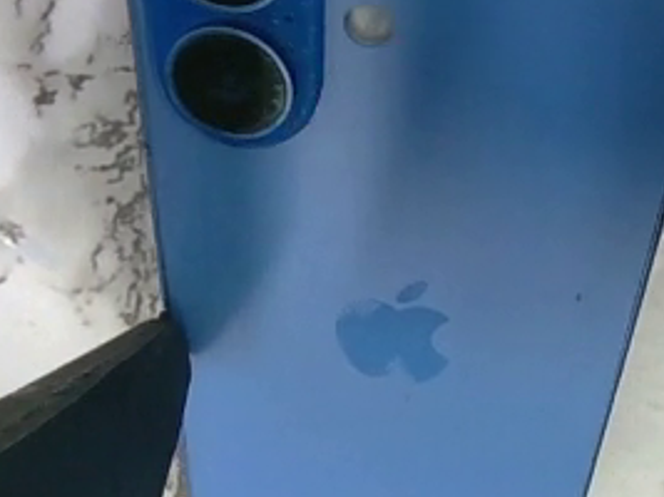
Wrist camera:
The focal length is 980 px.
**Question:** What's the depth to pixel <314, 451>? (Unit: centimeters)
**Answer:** 17.5 cm

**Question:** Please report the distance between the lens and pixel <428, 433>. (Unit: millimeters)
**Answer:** 167 mm

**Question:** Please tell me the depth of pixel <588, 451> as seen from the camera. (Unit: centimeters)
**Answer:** 16.4 cm

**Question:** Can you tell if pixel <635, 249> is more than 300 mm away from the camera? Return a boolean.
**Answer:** false

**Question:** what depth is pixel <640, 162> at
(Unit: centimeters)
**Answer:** 12.8 cm

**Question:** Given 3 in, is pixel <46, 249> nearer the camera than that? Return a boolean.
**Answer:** false

